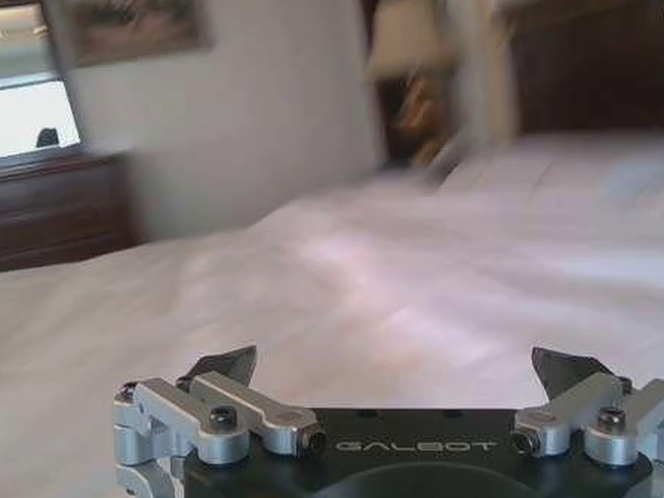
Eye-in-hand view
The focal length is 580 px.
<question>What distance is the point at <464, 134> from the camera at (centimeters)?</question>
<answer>265.4</answer>
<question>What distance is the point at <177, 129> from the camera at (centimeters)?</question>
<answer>354.3</answer>
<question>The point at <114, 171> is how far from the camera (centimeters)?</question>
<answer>304.4</answer>
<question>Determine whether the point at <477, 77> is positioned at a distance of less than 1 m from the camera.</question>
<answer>no</answer>
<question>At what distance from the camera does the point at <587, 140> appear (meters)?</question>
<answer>1.792</answer>
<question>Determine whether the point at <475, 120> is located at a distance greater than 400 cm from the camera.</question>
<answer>no</answer>
